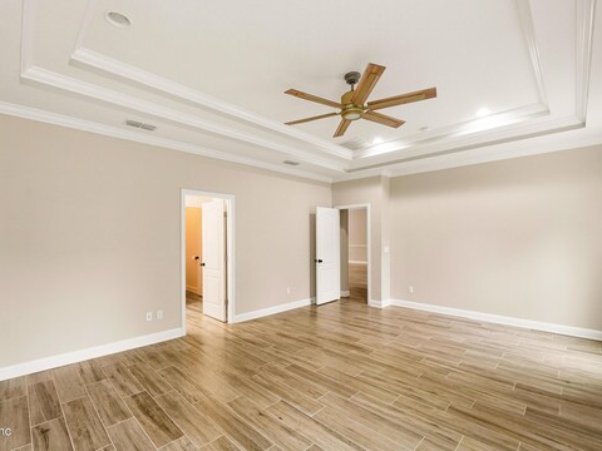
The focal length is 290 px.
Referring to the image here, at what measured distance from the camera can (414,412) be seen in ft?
8.11

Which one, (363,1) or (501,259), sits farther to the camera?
(501,259)

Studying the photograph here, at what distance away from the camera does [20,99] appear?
2.91 metres

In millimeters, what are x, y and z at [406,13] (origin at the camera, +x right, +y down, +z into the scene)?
(749, -1507, 2061)

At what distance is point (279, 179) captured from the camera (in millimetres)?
5801

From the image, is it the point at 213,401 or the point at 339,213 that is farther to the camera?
the point at 339,213

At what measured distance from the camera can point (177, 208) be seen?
14.1 ft

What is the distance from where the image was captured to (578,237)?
431cm

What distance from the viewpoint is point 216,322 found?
5043 millimetres

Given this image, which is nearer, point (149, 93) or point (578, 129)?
point (149, 93)

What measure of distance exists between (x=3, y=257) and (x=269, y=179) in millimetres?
3836

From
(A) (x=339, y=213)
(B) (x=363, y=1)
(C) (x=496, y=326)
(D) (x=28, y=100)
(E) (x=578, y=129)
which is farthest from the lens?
(A) (x=339, y=213)

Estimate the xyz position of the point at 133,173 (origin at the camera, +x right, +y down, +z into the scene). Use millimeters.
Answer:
(-2275, -705, 3872)

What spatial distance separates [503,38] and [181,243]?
14.2ft

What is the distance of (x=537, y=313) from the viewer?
459cm

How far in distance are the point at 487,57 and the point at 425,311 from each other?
454 cm

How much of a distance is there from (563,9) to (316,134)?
9.81 feet

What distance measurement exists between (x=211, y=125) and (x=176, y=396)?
3140mm

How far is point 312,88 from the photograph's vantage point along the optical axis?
302cm

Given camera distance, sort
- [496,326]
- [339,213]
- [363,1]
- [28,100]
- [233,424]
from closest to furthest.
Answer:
[363,1]
[233,424]
[28,100]
[496,326]
[339,213]

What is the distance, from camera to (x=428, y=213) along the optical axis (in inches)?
227

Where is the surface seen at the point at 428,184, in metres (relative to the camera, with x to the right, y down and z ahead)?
(2.52, -0.81, 5.77)

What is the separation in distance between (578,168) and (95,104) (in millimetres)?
6418
